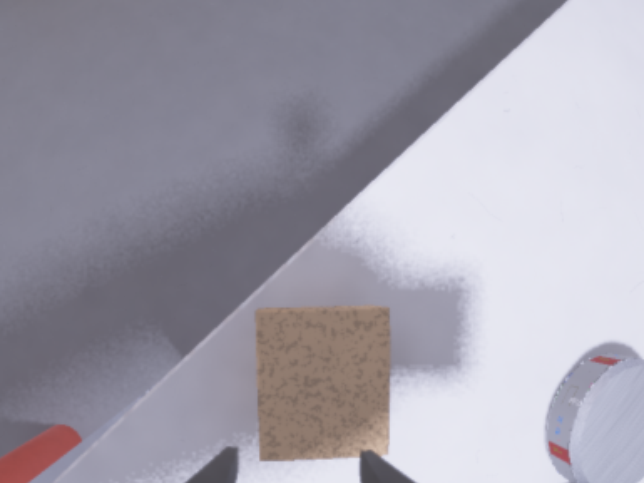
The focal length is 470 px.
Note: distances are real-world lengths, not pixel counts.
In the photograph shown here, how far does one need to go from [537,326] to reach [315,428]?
14.6 cm

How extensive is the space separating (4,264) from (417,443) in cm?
92.1

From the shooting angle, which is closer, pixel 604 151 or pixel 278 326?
pixel 278 326

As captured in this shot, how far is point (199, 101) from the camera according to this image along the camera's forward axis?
0.903 m

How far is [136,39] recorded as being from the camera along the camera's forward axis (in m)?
0.904

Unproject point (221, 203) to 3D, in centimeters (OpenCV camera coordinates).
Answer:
(-19.0, -7.4, 88.5)

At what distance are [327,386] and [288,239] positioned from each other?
696 millimetres

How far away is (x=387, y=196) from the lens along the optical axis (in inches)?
10.00

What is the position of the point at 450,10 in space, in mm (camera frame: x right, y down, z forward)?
(305, -536, 988)

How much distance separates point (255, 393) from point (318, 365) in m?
0.054

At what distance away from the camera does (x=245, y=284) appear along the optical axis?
2.862 feet

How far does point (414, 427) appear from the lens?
0.794ft

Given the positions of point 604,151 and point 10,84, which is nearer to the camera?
point 604,151

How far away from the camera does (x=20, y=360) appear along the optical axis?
2.645 ft

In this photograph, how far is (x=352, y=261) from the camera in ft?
0.814

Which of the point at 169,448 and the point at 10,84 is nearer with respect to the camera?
the point at 169,448

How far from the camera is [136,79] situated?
0.895 m
